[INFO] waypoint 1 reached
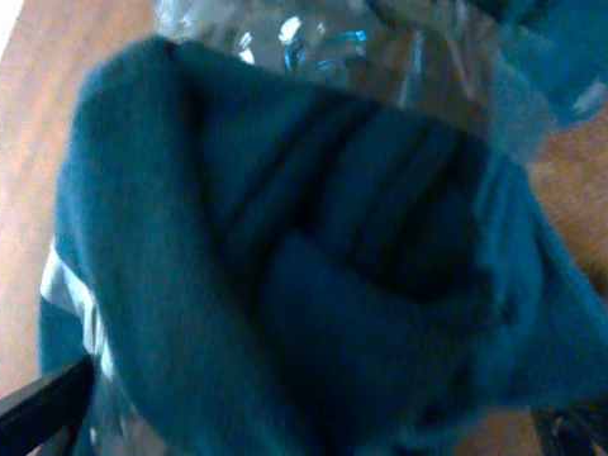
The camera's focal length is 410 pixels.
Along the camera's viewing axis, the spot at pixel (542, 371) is 8 cm out.
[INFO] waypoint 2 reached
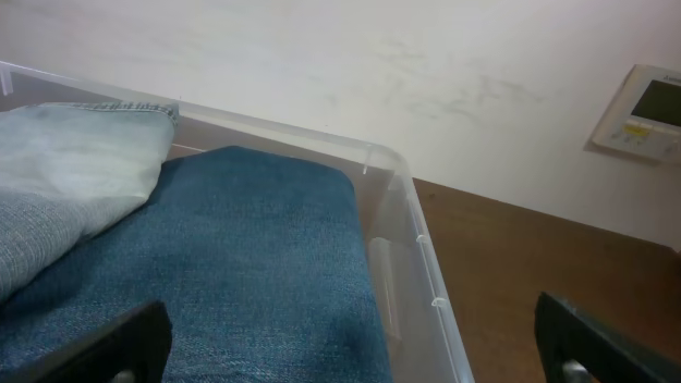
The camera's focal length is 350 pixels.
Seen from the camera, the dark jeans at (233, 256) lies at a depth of 19 cm.
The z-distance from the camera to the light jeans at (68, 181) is 21 cm.
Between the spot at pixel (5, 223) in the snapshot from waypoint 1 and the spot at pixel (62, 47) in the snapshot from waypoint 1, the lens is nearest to the spot at pixel (62, 47) in the snapshot from waypoint 1.
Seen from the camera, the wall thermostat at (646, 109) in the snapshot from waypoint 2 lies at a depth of 55 cm.
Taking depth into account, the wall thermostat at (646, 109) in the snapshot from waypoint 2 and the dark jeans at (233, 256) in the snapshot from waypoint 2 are 66 cm apart.
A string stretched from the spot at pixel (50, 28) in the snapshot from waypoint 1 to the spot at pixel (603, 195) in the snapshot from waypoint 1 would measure 31 cm.
